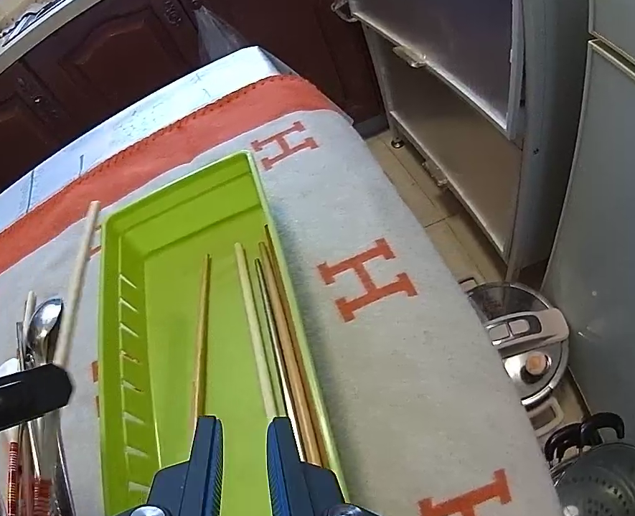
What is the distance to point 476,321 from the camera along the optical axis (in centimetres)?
23.9

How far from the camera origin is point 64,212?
1.314 feet

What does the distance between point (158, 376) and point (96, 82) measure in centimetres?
89.2

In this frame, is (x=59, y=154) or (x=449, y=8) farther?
(x=449, y=8)

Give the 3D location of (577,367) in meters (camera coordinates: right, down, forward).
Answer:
(0.497, 0.178, 0.706)

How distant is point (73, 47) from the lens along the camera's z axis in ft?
2.610

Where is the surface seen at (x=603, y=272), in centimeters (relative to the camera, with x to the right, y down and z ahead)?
(41.9, 0.3, 54.3)

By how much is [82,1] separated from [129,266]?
2.607ft

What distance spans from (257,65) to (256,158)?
6.82 inches

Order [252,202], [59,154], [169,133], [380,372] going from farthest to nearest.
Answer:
[59,154] → [169,133] → [252,202] → [380,372]

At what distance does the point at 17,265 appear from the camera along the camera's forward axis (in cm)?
38.0

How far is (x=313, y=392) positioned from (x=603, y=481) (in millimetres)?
560

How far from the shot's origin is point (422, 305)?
0.243 meters

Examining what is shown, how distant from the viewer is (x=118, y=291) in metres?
0.267

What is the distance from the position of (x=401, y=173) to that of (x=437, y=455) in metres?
1.061

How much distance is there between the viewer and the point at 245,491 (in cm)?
20.3

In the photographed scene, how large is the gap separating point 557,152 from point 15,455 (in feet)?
2.449

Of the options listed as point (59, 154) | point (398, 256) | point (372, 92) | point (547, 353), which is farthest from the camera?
point (372, 92)

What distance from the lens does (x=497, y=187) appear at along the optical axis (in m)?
0.779

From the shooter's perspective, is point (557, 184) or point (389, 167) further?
point (389, 167)

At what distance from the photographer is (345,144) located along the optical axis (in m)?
0.342

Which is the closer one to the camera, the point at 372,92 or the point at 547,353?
the point at 547,353

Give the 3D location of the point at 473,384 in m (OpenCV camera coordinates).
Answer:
(0.083, 0.061, 0.211)
